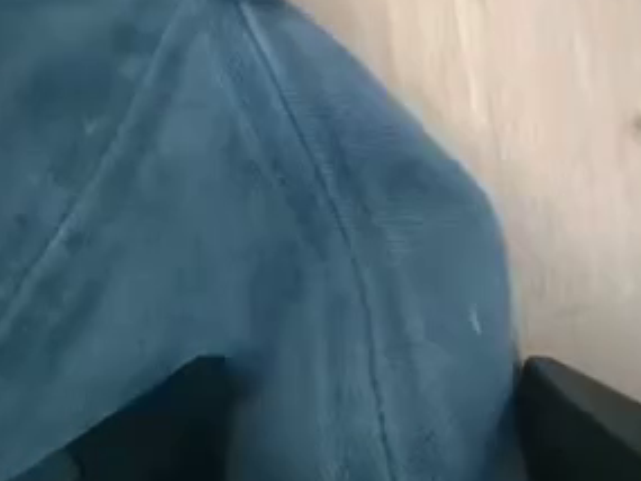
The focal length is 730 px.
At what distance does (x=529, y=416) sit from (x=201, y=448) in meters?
0.045

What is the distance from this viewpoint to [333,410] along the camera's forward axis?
10.0 centimetres

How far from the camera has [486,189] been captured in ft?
0.363

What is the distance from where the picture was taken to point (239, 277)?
10.3cm

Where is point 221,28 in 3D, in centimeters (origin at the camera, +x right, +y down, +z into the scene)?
(-1.4, -3.0, 10.6)

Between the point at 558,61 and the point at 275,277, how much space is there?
2.11 inches

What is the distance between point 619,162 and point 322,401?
0.186 ft

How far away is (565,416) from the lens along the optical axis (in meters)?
0.090

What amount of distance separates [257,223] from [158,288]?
0.65 inches

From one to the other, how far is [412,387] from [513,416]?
0.017 meters

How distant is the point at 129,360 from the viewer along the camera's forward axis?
0.102 m

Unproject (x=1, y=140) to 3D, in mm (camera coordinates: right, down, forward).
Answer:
(-45, -14, 105)

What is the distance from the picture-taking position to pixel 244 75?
0.105 m

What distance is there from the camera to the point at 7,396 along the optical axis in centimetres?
10.0

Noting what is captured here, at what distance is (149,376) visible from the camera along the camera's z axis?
0.334 ft

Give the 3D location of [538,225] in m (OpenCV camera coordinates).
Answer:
(0.032, -0.002, 0.110)

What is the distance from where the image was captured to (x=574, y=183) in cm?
11.1

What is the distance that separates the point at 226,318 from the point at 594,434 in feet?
0.163
